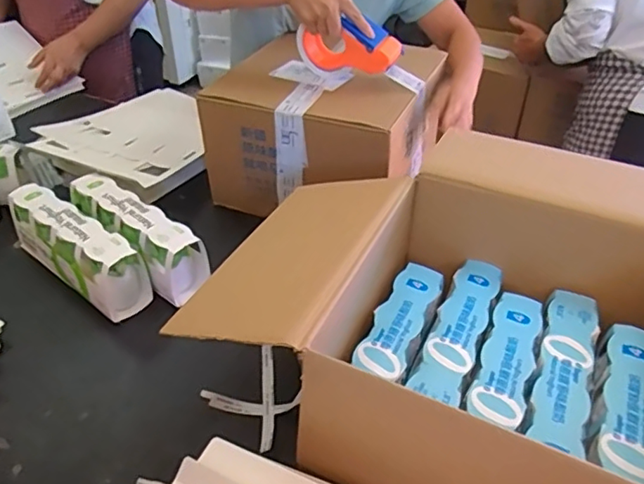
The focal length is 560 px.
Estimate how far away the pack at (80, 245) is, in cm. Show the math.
Opposite edges: (11, 192), (148, 304)
Actual size ≈ 26.3 cm
Size in the image = √((148 - 11)² + (304 - 192)²) = 177 px
Distance from the camera = focal length · actual size / size in the image = 560 · 26.3 / 177 = 83.2 cm
